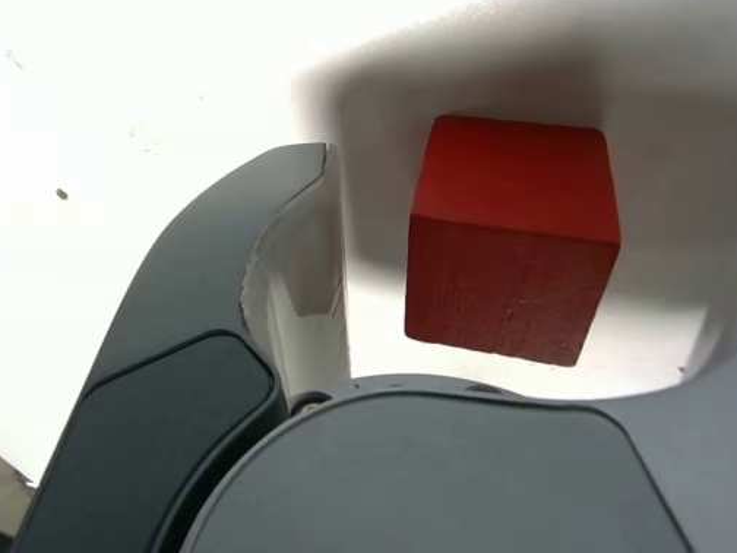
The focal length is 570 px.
Q1. Hey, how wide's the red cube (cm)? Leave out the unit.
A1. 3.9

